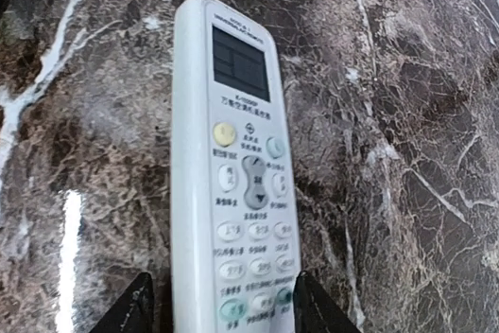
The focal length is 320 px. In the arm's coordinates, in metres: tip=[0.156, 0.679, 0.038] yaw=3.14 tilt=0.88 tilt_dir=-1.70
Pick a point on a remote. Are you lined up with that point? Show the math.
Remote: pixel (234, 226)
Going straight down, the gripper lands at: (223, 287)
Error right in the picture: about 0.002 m
Error up in the picture: about 0.019 m
Picture right, in the arm's axes = (cos(yaw), sin(yaw)) = (cos(3.14), sin(3.14)) = (-1.000, 0.002)
Picture up, in the arm's axes = (-sin(yaw), cos(yaw)) = (-0.002, -1.000)
Move = error right * picture right + error up * picture up = 0.002 * (-1.000, 0.002) + 0.019 * (-0.002, -1.000) = (-0.002, -0.019) m
New position = tip + move = (0.156, 0.679) + (-0.002, -0.019) = (0.154, 0.660) m
Length of the move = sqrt((-0.002)^2 + (-0.019)^2) = 0.019 m
Lined up (within 0.02 m)? 0.019 < 0.02, so yes
